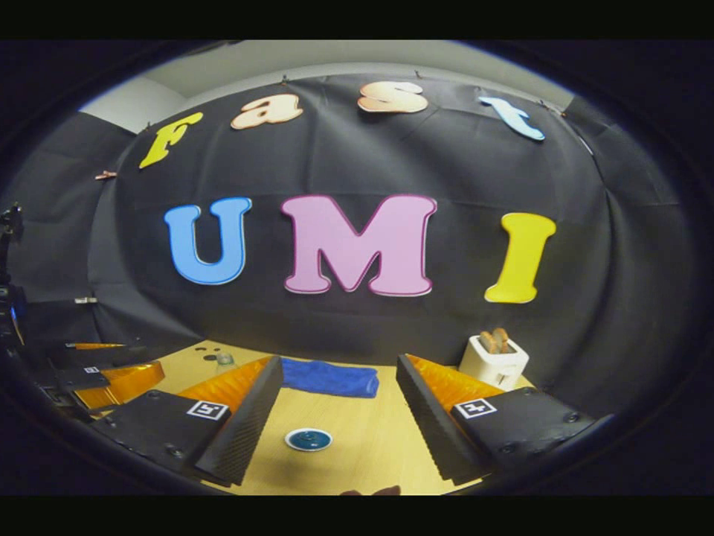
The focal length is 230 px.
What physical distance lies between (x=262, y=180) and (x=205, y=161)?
0.886 feet

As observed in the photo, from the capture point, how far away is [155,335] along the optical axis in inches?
21.28

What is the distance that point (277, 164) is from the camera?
1.651 feet

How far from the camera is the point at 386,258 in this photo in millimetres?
530

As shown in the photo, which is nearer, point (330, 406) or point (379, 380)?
point (330, 406)

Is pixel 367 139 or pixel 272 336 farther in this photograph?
pixel 272 336

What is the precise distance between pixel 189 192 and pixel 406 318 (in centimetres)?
82.3

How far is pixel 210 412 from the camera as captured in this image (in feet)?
0.17

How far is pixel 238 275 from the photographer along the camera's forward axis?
1.879ft

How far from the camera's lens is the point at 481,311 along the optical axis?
54.5 centimetres

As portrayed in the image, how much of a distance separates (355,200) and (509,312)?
56.2 cm

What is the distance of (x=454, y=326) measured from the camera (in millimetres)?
560

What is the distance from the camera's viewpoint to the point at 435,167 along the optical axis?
475 millimetres

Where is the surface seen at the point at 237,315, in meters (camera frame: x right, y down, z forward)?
(-0.364, 0.159, 0.605)

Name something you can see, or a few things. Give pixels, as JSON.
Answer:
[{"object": "lidded teacup", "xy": [309, 439]}]

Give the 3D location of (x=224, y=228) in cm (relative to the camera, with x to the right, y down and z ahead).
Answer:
(-36.2, -13.2, 53.9)

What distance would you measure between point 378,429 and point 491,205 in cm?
67.2

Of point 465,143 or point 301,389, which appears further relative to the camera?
point 301,389
